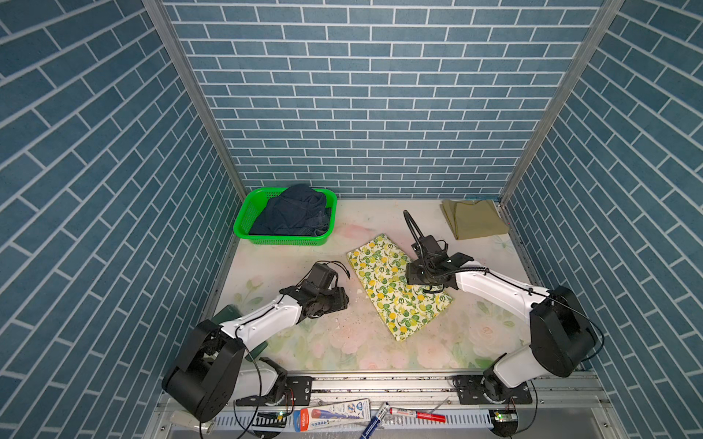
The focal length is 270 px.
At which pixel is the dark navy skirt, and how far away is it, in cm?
(301, 210), 110.9 cm
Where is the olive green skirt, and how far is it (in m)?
(478, 218), 1.154 m
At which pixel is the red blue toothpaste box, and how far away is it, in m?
(353, 411), 0.708 m
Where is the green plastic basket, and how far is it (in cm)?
(252, 200), 113.0 cm
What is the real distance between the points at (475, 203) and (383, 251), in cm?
50.5
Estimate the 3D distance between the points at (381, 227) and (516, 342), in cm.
61.9
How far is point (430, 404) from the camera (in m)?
0.74
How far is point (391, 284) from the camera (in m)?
0.95
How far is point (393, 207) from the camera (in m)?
1.22
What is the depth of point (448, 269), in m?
0.63
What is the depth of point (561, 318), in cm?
50.1
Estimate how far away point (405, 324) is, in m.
0.87
